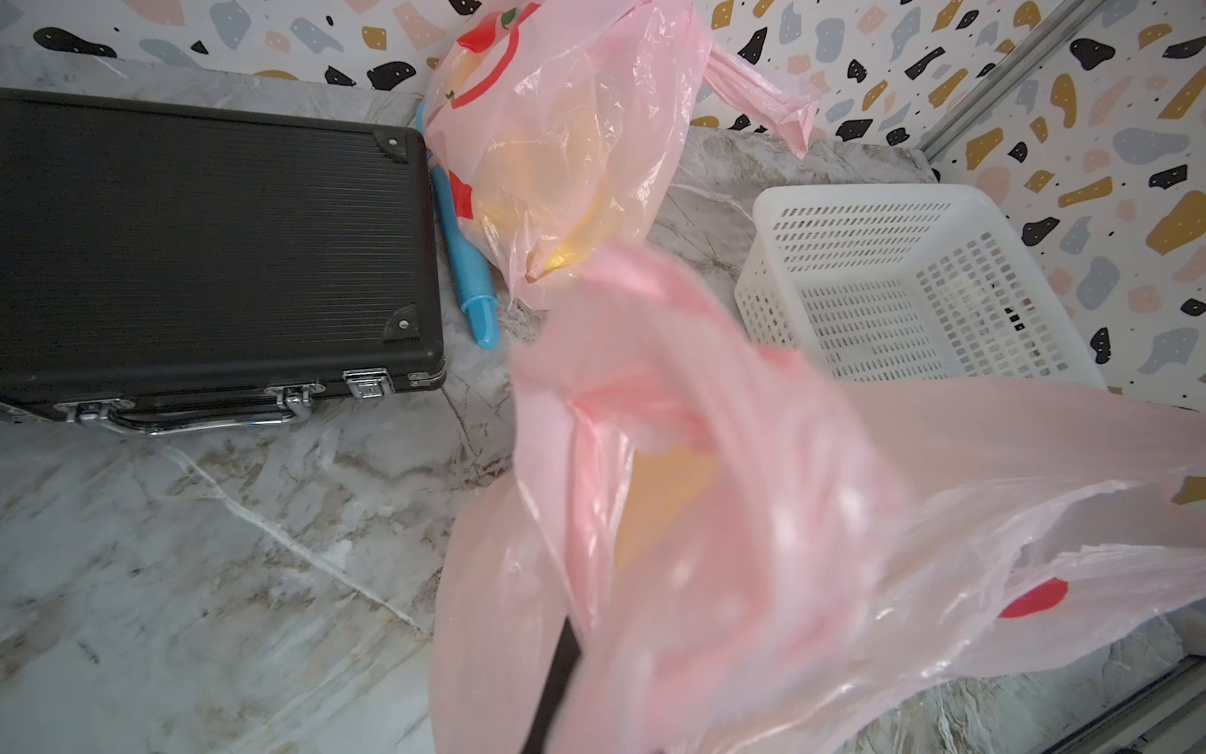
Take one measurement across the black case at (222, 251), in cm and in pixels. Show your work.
True span ≈ 21.5 cm
Opposite edges: (222, 110), (222, 425)
Apparent span = 425 − 110 = 315 px
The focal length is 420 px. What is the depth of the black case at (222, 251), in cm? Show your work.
Depth = focal length × true span ÷ apparent span = 420 × 21.5 ÷ 315 = 28.7 cm
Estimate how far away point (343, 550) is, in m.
0.292
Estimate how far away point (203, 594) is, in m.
0.265
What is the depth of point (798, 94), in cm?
29.9
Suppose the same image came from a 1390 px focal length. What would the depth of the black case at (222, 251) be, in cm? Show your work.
Depth = focal length × true span ÷ apparent span = 1390 × 21.5 ÷ 315 = 94.9 cm
